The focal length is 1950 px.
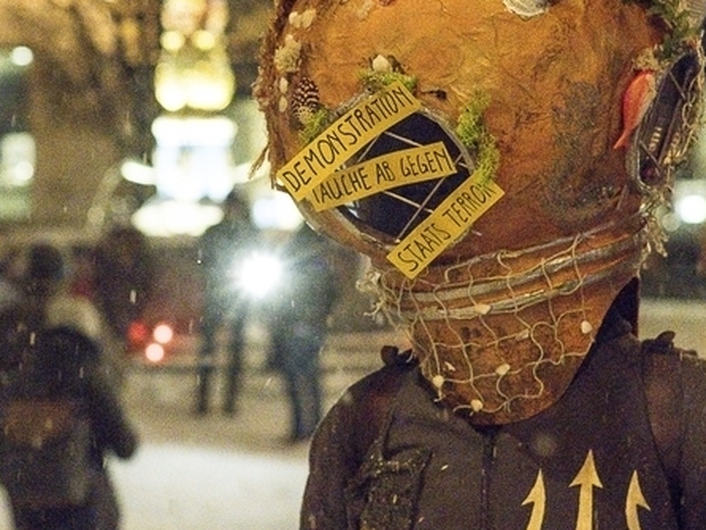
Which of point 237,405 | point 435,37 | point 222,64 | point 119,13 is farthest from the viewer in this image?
point 119,13

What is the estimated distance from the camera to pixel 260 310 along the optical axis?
49.6 ft

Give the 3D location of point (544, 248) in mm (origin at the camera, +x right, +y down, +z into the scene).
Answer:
(235, -20, 2404)

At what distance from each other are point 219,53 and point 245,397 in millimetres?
7021

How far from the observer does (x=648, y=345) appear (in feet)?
8.03

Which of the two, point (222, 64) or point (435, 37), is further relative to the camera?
point (222, 64)

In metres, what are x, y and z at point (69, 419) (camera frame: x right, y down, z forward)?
(-0.95, 0.52, 6.47)

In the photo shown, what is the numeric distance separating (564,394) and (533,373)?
45mm

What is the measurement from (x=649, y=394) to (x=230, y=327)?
44.4 feet

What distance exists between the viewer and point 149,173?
22.7 metres

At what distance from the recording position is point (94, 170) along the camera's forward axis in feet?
120

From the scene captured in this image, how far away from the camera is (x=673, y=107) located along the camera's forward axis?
248cm

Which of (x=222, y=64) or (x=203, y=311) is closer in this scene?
(x=203, y=311)

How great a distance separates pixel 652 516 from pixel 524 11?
615 mm

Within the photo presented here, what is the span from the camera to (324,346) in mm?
14347

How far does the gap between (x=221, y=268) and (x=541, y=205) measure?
41.8ft

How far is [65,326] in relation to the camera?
6588 mm

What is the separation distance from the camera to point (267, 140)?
100 inches

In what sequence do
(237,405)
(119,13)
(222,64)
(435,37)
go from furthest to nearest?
1. (119,13)
2. (222,64)
3. (237,405)
4. (435,37)

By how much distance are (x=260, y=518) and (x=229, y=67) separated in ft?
46.1

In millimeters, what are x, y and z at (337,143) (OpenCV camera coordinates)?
(-19, -147, 2357)

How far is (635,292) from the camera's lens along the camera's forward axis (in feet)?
8.51

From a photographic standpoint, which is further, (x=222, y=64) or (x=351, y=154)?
(x=222, y=64)
